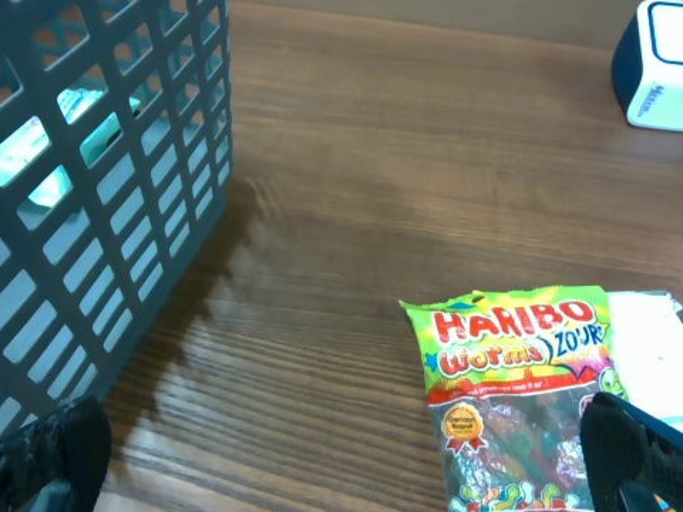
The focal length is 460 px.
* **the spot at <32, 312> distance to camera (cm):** 18.8
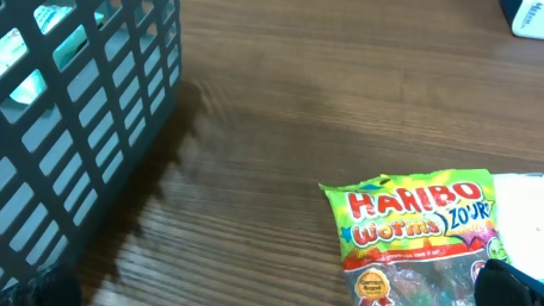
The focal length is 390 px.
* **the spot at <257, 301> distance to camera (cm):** 29.1
